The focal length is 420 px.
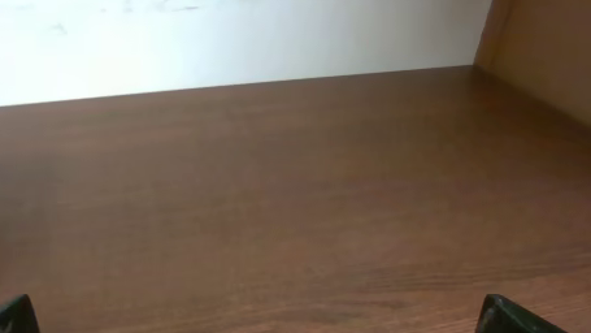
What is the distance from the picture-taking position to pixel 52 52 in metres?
0.519

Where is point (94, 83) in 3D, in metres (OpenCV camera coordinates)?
(-0.278, -0.114, 0.559)

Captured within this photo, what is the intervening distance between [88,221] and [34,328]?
308 millimetres

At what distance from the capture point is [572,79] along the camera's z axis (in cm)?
60.5

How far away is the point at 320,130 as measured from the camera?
524mm

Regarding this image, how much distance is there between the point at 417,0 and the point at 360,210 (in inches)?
16.13

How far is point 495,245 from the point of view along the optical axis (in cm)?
37.2

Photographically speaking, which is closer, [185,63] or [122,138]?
[122,138]

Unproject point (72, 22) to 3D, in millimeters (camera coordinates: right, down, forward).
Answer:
(-283, -182, 509)

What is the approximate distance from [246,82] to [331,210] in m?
0.312

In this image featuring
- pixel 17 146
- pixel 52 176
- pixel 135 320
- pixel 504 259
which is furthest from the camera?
pixel 17 146

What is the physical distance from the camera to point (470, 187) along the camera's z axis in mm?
441

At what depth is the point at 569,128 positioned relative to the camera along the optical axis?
570 mm

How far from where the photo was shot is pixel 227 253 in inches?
13.50

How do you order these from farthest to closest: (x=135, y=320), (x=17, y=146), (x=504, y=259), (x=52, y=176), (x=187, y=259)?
1. (x=17, y=146)
2. (x=52, y=176)
3. (x=504, y=259)
4. (x=187, y=259)
5. (x=135, y=320)

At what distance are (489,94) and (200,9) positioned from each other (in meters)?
0.439

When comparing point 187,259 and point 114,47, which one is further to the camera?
point 114,47

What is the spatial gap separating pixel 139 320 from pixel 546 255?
0.327 meters

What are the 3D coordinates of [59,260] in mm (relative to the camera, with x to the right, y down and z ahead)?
(-189, 75, 321)

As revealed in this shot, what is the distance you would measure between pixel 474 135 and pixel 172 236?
0.386m

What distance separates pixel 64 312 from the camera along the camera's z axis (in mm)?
282

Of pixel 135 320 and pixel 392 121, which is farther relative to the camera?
pixel 392 121

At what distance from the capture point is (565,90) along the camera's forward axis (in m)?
0.616
